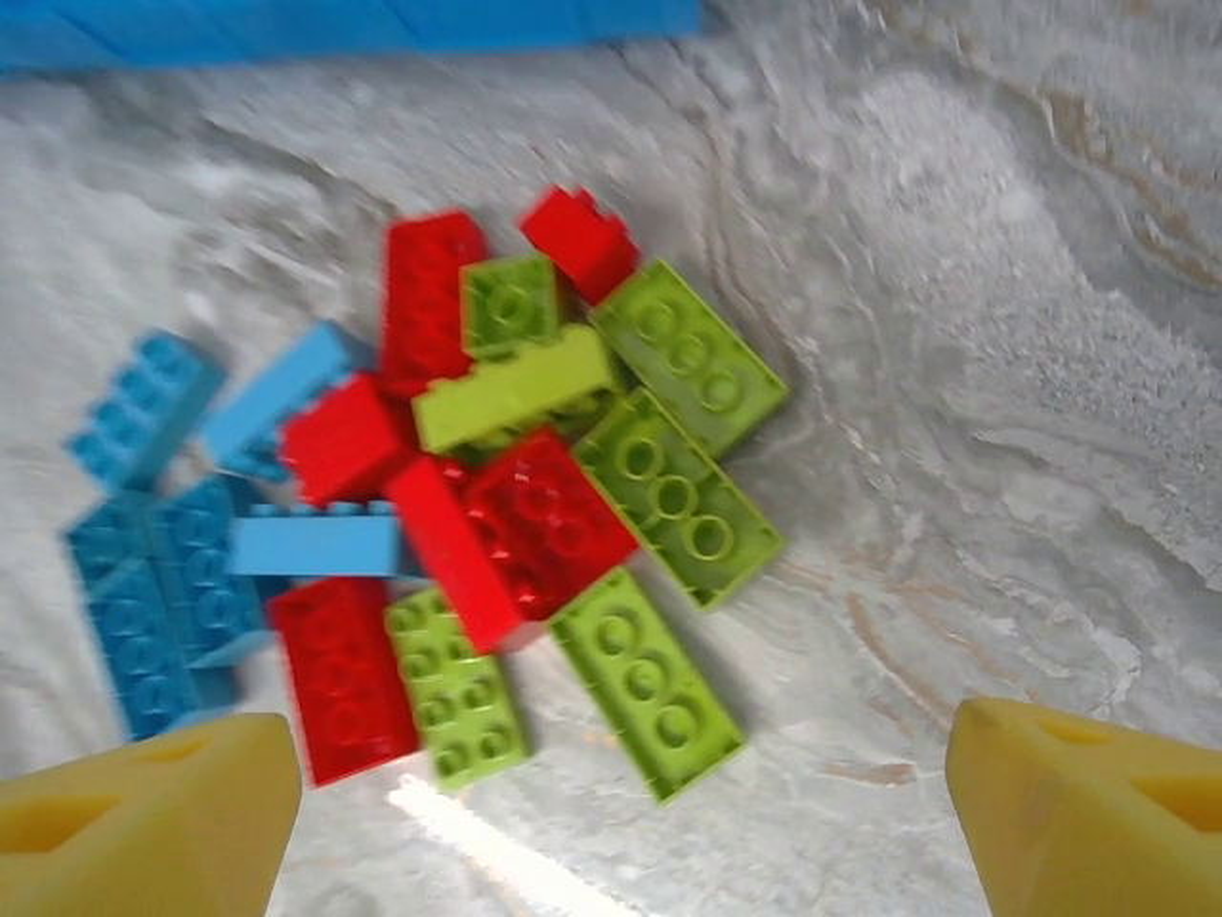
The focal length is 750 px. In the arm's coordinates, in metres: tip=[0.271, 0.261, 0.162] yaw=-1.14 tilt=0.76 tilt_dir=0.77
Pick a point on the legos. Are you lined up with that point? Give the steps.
Legos: pixel (535, 497)
Spot straight below the gripper: (764, 694)
Gap right in the picture: about -0.063 m
Gap up in the picture: about 0.060 m
Picture right, in the arm's axes = (cos(yaw), sin(yaw)) = (cos(-1.14), sin(-1.14)) = (0.418, -0.909)
Picture up, in the arm's axes = (-sin(yaw), cos(yaw)) = (0.909, 0.418)
Move = gap right * picture right + gap up * picture up = -0.063 * (0.418, -0.909) + 0.060 * (0.909, 0.418) = (0.028, 0.082) m
New position = tip + move = (0.271, 0.261) + (0.028, 0.082) = (0.299, 0.343) m
Distance to move = sqrt(0.028^2 + 0.082^2) = 0.087 m
Lined up (within 0.02 m)? 0.087 >= 0.02, so no
